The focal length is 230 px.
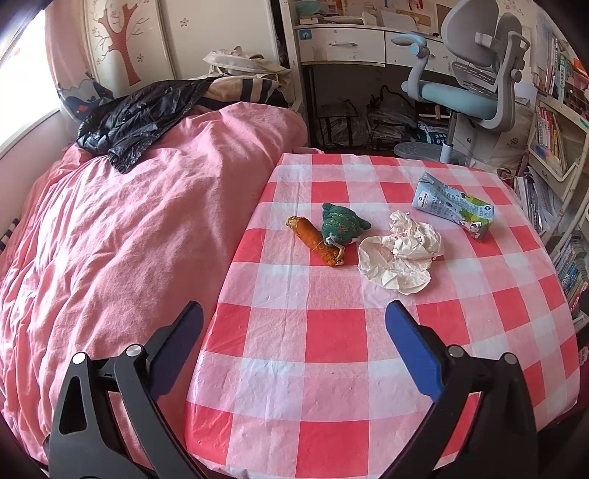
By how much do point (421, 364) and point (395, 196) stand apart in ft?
0.995

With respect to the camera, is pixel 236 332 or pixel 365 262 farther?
pixel 365 262

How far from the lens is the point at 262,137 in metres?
0.452

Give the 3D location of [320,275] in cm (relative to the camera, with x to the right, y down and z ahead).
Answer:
(3.0, 4.0, 24.6)

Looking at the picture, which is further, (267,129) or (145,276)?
(267,129)

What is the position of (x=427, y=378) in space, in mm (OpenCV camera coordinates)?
(50, 51, 61)

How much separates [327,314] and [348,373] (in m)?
0.064

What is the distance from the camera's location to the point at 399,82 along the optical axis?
3.911 feet

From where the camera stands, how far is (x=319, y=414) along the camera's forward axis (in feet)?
0.480

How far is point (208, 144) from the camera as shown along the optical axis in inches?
16.08

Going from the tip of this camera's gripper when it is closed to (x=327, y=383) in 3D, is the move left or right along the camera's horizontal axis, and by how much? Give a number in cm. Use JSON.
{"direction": "right", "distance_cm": 3.0}

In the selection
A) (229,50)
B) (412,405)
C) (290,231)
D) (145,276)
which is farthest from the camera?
(229,50)

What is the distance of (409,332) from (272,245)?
21.4 centimetres

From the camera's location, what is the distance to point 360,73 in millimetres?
1211

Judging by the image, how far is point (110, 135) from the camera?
579 millimetres

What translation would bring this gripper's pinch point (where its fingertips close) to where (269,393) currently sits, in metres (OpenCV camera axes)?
(-0.020, 0.098, 0.032)

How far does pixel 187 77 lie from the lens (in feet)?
2.931

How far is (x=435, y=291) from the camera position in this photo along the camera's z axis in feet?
0.694

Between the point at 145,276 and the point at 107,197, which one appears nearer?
the point at 145,276

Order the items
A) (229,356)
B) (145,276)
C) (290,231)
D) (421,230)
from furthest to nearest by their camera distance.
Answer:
1. (290,231)
2. (421,230)
3. (145,276)
4. (229,356)

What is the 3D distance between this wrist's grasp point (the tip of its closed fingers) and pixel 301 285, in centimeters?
11.1

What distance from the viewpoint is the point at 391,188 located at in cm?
34.0

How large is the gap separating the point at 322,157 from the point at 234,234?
237 mm

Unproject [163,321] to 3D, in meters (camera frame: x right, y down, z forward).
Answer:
(-0.130, 0.082, 0.191)

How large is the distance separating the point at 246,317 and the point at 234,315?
13 mm

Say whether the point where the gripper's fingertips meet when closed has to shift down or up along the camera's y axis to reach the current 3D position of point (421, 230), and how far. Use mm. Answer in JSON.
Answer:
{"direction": "up", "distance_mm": 46}

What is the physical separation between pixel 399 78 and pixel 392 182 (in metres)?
1.447
